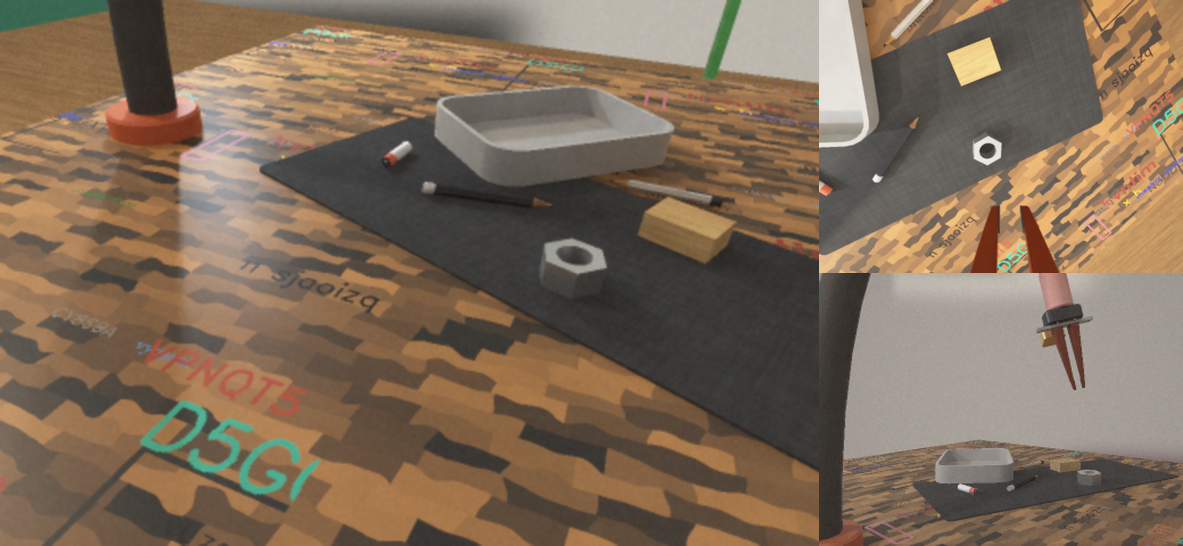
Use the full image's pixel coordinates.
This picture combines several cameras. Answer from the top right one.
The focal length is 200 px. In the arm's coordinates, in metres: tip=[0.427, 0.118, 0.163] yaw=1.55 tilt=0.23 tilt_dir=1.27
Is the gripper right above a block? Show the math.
Block: at (974, 61)
Where the gripper would land: (979, 128)
Error right in the image ~ -0.002 m
Error up in the image ~ 0.091 m
Image right, in the arm's axes = (cos(yaw), sin(yaw)) = (cos(1.55), sin(1.55)) = (0.021, 1.000)
Image up, in the arm's axes = (-sin(yaw), cos(yaw)) = (-1.000, 0.021)
Move = error right * image right + error up * image up = -0.002 * (0.021, 1.000) + 0.091 * (-1.000, 0.021) = (-0.091, 0.000) m
Goal = tip + move = (0.427, 0.118) + (-0.091, 0.000) = (0.336, 0.118) m
Distance to move = sqrt((-0.091)**2 + 0.000**2) = 0.091 m
Lined up (within 0.02 m)? 0.091 >= 0.02, so no
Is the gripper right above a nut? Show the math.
Nut: at (989, 155)
Where the gripper would land: (979, 128)
Error right in the image ~ 0.013 m
Error up in the image ~ -0.040 m
Image right, in the arm's axes = (cos(yaw), sin(yaw)) = (cos(1.55), sin(1.55)) = (0.021, 1.000)
Image up, in the arm's axes = (-sin(yaw), cos(yaw)) = (-1.000, 0.021)
Move = error right * image right + error up * image up = 0.013 * (0.021, 1.000) + (-0.040) * (-1.000, 0.021) = (0.040, 0.012) m
Goal = tip + move = (0.427, 0.118) + (0.040, 0.012) = (0.467, 0.130) m
Distance to move = sqrt(0.040**2 + 0.012**2) = 0.042 m
Lined up (within 0.02 m)? 0.042 >= 0.02, so no
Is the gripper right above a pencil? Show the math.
Pencil: at (907, 20)
Where the gripper would land: (979, 128)
Error right in the image ~ -0.073 m
Error up in the image ~ 0.136 m
Image right, in the arm's axes = (cos(yaw), sin(yaw)) = (cos(1.55), sin(1.55)) = (0.021, 1.000)
Image up, in the arm's axes = (-sin(yaw), cos(yaw)) = (-1.000, 0.021)
Move = error right * image right + error up * image up = -0.073 * (0.021, 1.000) + 0.136 * (-1.000, 0.021) = (-0.138, -0.070) m
Goal = tip + move = (0.427, 0.118) + (-0.138, -0.070) = (0.289, 0.048) m
Distance to move = sqrt((-0.138)**2 + (-0.070)**2) = 0.155 m
Lined up (within 0.02 m)? 0.155 >= 0.02, so no
